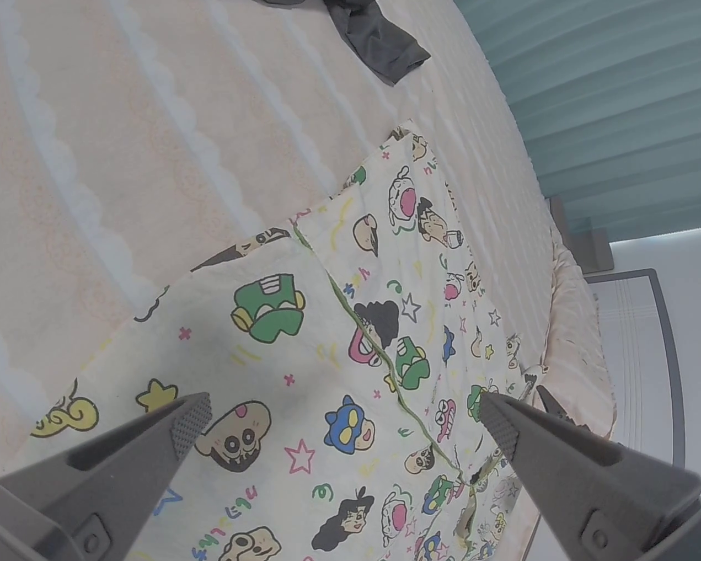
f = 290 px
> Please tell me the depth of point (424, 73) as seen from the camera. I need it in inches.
about 15.1 inches
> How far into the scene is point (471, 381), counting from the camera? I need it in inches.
about 14.0 inches
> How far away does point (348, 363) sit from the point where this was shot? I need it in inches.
about 8.2 inches
